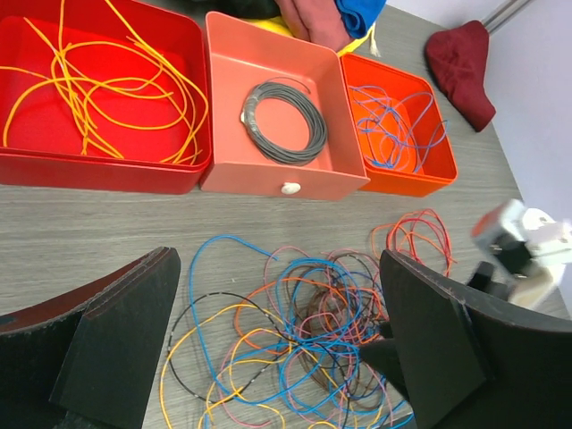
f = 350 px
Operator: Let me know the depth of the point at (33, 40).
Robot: Estimated at 341 mm.
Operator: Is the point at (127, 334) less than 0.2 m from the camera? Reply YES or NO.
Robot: YES.
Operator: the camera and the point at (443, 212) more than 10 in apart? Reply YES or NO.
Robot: YES.
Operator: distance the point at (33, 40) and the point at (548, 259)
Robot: It's about 462 mm.
